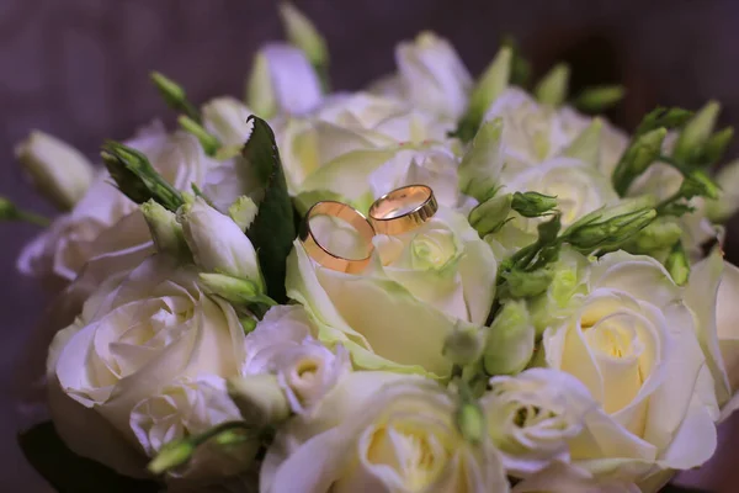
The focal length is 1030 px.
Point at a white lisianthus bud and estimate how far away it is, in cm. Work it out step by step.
Location: (218, 242)
Edges: (182, 207), (262, 285)
Span in the image = sqrt((262 - 182)^2 + (285 - 207)^2) = 112 px
Physical span: about 2.8 cm
Depth = focal length * physical span / span in the image = 1030 * 2.8 / 112 = 25.8 cm
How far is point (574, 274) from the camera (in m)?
0.267
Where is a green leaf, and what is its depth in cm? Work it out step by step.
Location: (271, 208)
Edges: (261, 120), (278, 302)
Span in the image = sqrt((278 - 261)^2 + (302 - 120)^2) = 183 px
Physical span: about 5.0 cm
Depth = focal length * physical span / span in the image = 1030 * 5.0 / 183 = 28.1 cm
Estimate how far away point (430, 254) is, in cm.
26.6
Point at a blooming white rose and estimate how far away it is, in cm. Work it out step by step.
Location: (637, 371)
Edges: (610, 255), (659, 470)
Span in the image = sqrt((659 - 610)^2 + (470 - 255)^2) = 221 px
Physical span: about 5.6 cm
Depth = focal length * physical span / span in the image = 1030 * 5.6 / 221 = 26.1 cm
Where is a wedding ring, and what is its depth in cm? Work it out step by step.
Location: (323, 250)
Edges: (313, 206), (362, 269)
Span in the image = sqrt((362 - 313)^2 + (269 - 206)^2) = 80 px
Physical span: about 2.1 cm
Depth = focal length * physical span / span in the image = 1030 * 2.1 / 80 = 27.0 cm
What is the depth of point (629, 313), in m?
0.263
